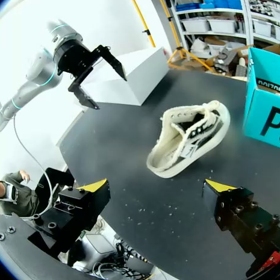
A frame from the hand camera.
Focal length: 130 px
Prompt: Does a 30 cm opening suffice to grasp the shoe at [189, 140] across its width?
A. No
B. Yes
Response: B. Yes

